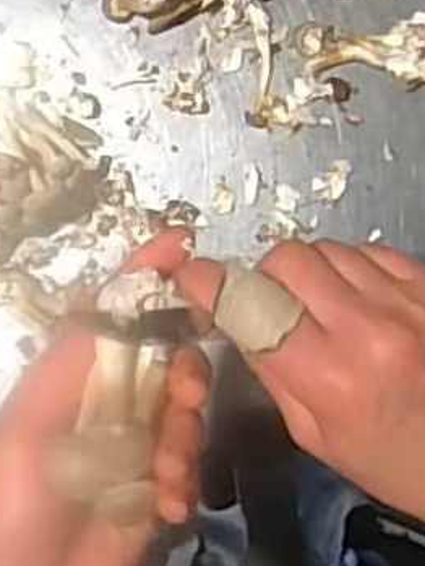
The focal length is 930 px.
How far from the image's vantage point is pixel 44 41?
60.8 cm

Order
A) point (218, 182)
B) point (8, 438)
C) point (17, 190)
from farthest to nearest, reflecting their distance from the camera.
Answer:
point (218, 182)
point (17, 190)
point (8, 438)

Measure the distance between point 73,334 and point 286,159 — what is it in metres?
0.316

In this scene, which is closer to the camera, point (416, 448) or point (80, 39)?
point (416, 448)

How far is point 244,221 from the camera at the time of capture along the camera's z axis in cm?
62.2

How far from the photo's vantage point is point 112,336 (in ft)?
1.108

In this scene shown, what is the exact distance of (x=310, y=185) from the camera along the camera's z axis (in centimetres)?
62.3

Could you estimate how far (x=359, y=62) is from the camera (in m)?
0.615

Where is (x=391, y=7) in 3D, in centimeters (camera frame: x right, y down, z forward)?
(12.0, -18.5, 62.5)

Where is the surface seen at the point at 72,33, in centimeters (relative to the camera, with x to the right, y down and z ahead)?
(-9.3, -16.7, 60.8)

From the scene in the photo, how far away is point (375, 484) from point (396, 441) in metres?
0.020

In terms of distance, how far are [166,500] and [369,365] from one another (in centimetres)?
8.3

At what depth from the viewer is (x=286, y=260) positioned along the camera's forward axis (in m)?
0.355

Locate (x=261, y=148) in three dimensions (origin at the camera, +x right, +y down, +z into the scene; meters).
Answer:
(0.033, -0.090, 0.621)

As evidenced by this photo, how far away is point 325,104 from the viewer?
62.0cm

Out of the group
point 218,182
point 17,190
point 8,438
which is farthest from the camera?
point 218,182

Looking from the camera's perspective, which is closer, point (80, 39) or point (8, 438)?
point (8, 438)

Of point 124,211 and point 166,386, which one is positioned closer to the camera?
point 166,386

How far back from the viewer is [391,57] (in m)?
0.609

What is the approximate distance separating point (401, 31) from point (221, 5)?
0.387 ft

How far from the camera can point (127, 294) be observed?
0.341 metres

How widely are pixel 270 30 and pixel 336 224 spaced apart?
136 mm

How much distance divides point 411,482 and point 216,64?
0.353 m
